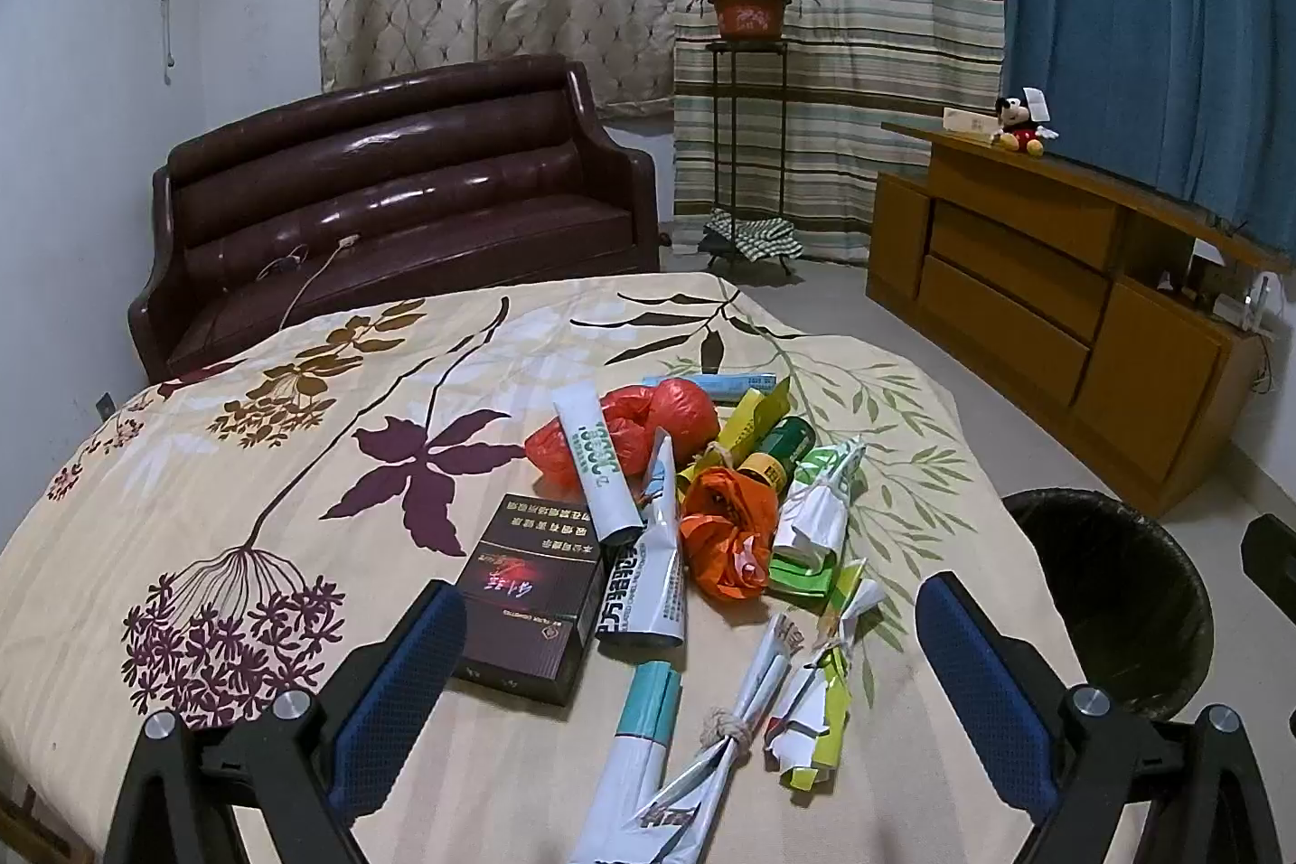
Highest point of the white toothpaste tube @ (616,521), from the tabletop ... 4.3 cm.
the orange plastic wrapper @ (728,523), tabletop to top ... 3.7 cm.
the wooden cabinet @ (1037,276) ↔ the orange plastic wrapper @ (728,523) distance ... 138.6 cm.
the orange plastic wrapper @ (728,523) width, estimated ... 3.8 cm.
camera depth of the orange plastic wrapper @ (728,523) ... 22.4 cm.
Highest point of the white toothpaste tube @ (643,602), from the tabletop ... 3.1 cm.
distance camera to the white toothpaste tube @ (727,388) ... 34.0 cm.
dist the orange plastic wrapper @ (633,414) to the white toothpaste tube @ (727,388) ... 8.0 cm.
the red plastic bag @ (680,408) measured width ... 3.9 cm.
